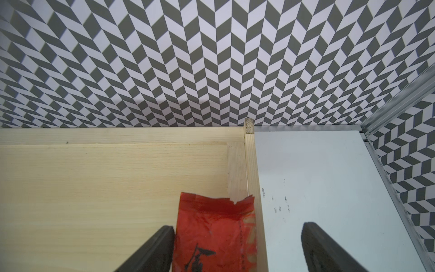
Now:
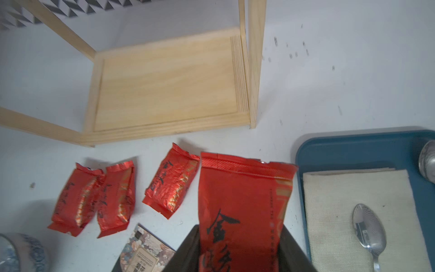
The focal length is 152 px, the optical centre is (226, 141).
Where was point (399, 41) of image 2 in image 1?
[353, 206]
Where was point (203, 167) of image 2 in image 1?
moved
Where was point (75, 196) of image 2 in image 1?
out of view
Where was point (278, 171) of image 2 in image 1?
moved
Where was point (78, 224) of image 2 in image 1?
out of view
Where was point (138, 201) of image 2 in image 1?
out of view
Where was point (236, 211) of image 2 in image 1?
moved
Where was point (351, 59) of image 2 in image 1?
[320, 220]
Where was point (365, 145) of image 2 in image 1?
out of view
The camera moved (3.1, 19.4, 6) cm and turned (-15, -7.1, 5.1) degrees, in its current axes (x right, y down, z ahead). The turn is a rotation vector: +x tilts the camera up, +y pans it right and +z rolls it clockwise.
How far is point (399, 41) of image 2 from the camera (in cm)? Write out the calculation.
Match in image 1: (353, 206)
Lens distortion: small, but non-square pixels can throw off triangulation
Depth ≈ 27.8 cm
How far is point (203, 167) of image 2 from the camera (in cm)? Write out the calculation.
Match in image 1: it moved, so can't triangulate
Depth ≈ 8.0 cm
